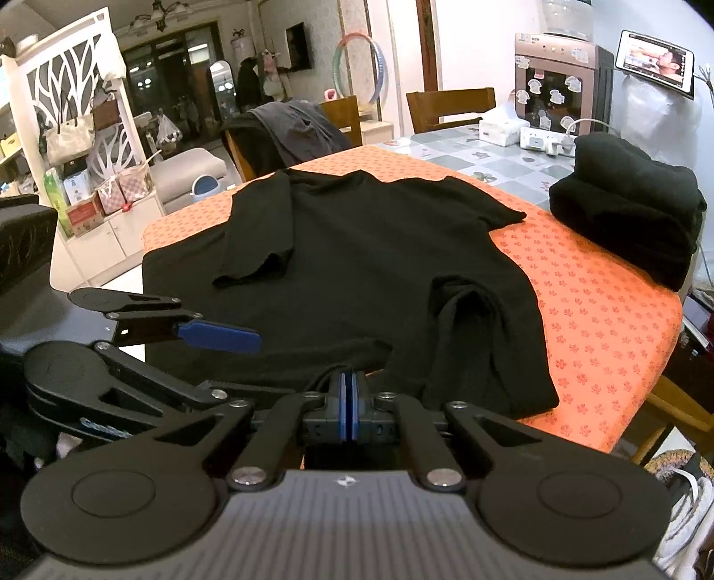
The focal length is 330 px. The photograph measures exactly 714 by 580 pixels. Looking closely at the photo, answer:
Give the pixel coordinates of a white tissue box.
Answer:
(500, 127)

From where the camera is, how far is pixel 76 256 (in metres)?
1.89

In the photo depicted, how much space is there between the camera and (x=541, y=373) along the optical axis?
23.2 cm

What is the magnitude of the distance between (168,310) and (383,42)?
329.9cm

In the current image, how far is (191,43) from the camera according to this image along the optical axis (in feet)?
11.14

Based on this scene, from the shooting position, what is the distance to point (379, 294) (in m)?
0.37

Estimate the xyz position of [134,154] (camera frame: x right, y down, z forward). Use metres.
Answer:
(-1.735, -1.151, 2.124)

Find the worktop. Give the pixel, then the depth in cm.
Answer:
(482,156), 71.1 cm

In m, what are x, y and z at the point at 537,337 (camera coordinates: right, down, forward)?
(0.186, 0.041, 0.287)

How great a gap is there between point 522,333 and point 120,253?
268.1 cm

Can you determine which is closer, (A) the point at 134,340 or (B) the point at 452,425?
(B) the point at 452,425

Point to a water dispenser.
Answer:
(558, 85)

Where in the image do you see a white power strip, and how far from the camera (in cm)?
[547, 143], 69.4 cm

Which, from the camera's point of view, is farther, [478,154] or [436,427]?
[478,154]

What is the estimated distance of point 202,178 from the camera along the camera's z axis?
2389 millimetres

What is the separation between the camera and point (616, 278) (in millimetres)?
345

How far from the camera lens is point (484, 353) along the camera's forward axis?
10.11 inches

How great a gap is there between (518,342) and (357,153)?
679 mm

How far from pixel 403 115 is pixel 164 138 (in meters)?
2.71

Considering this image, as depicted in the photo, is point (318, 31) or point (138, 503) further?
point (318, 31)

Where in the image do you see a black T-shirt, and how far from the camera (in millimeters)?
(357,250), 434 millimeters

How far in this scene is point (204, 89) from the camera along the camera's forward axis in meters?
3.81

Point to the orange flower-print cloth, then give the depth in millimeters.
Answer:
(598, 304), 320 millimeters
